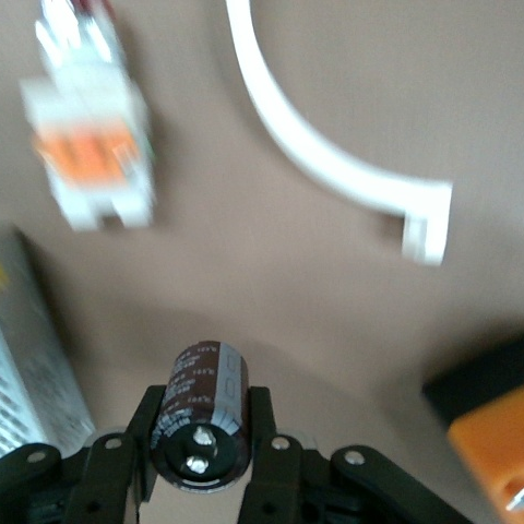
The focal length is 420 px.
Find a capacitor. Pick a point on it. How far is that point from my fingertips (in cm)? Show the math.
Where the fingertips would meet: at (207, 426), depth ≈ 16.4 cm
Capacitor: at (202, 420), depth ≈ 12.1 cm
Forward = object depth − fingertip depth = 12.1 − 16.4 = -4.3 cm
Right of the fingertips ≈ 0.1 cm
Down from the fingertips ≈ -1.8 cm
Total distance = √(forward² + right² + down²) = √((-4.3)² + 0.1² + (-1.8)²) = 4.7 cm
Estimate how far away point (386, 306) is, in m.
0.192
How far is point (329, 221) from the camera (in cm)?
18.3
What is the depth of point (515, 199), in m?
0.179
